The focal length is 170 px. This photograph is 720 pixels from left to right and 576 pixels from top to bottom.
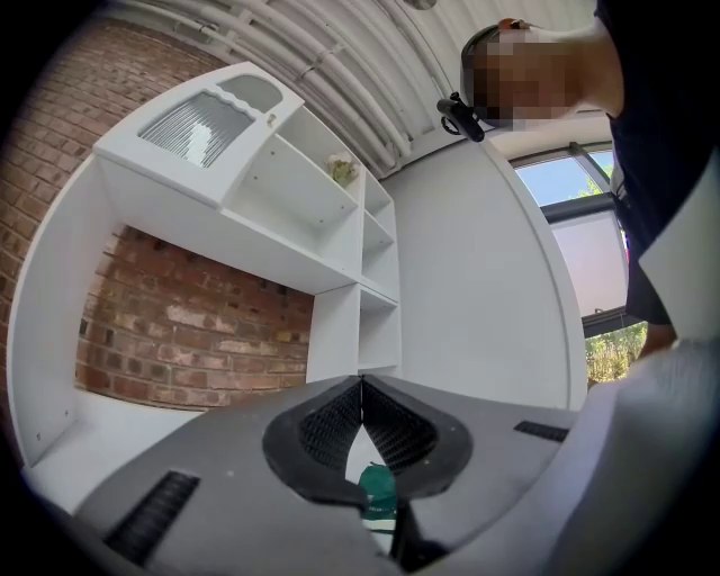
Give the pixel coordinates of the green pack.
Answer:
(380, 493)

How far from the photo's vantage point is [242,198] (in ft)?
1.656

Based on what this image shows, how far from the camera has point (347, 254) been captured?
23.80 inches

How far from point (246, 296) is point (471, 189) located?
151.7cm

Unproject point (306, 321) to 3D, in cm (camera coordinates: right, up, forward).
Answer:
(-23.8, -15.2, 72.4)

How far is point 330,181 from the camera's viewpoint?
54.7 centimetres

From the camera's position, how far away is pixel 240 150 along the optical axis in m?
0.270

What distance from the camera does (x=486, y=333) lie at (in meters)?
0.752

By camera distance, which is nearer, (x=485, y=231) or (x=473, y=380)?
(x=473, y=380)

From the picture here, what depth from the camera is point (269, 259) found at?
0.425m

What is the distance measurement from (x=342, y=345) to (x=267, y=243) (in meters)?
0.361

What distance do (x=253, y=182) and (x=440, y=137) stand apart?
169.2cm

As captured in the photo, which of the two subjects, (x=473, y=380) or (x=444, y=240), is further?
(x=444, y=240)

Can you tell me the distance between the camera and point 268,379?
53.5cm

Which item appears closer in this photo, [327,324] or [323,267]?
[323,267]

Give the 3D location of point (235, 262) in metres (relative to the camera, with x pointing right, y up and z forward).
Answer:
(-0.373, 0.073, 0.440)

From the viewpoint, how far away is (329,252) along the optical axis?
67.9cm

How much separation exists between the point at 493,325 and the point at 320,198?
3.358 ft
